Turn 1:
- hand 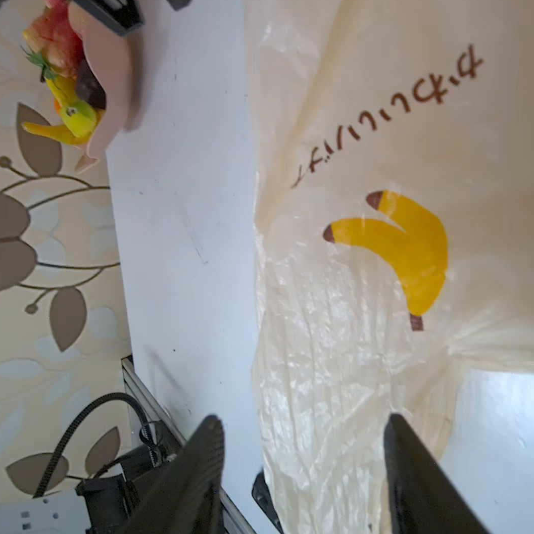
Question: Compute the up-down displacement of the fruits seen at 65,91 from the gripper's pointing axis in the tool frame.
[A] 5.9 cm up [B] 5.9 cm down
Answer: A

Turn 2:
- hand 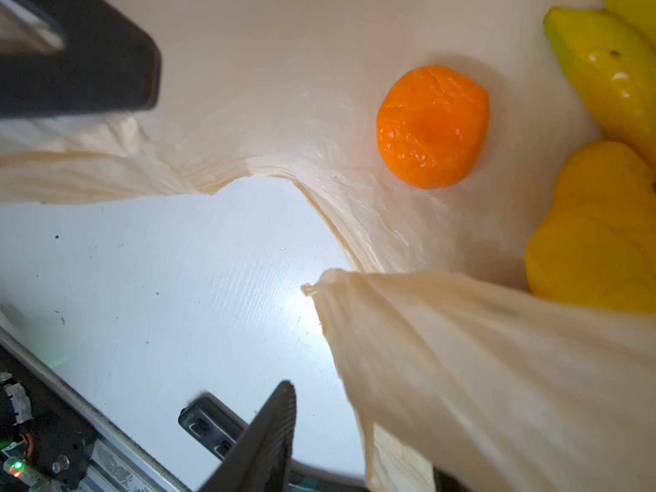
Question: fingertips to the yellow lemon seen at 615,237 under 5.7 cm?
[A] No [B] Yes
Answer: A

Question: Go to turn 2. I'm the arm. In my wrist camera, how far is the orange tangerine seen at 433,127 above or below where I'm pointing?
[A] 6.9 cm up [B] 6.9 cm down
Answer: A

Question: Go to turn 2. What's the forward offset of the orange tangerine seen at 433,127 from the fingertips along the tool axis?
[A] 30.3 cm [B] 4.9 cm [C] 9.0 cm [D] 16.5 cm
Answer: C

